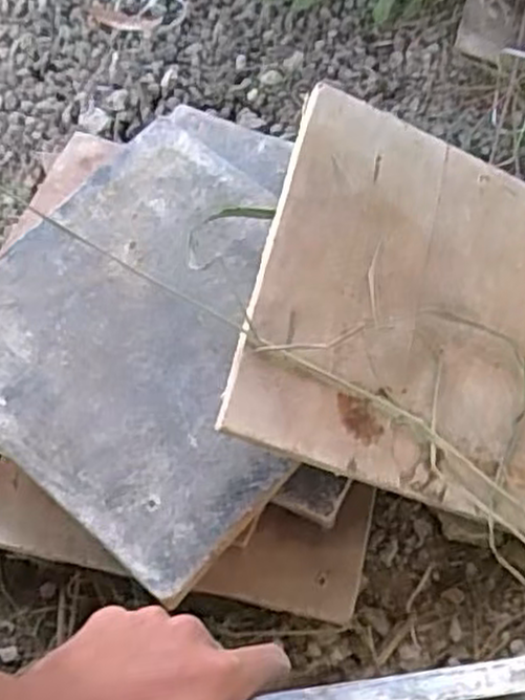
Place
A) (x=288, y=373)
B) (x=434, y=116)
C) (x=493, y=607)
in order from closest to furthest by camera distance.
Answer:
(x=288, y=373)
(x=493, y=607)
(x=434, y=116)

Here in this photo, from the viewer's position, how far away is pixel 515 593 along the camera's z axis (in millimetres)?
502

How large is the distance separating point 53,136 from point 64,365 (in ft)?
0.818

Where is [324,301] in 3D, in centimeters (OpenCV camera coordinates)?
(3.7, -2.9, 46.8)

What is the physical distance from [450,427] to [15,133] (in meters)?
0.439

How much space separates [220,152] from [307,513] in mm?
269

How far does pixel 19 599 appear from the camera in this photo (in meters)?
0.530

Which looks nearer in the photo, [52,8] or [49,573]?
[49,573]

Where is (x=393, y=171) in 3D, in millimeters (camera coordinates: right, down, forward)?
(85, -116, 511)

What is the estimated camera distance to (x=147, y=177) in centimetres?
56.6

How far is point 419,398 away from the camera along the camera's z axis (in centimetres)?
47.7

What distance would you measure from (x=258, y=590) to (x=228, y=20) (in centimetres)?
49.4

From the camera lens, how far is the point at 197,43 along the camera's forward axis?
2.275ft

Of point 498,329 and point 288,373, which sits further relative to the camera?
point 498,329

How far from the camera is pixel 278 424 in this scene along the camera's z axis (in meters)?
0.442

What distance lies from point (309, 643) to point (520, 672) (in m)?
0.166

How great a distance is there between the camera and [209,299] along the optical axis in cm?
52.5

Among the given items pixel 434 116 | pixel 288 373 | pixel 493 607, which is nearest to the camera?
pixel 288 373

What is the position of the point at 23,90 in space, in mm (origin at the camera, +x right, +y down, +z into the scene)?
(-208, -226, 692)

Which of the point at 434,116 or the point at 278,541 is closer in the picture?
the point at 278,541

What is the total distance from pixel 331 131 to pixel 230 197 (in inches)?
3.83

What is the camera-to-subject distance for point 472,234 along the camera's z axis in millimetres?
523

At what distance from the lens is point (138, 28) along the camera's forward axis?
0.703 metres
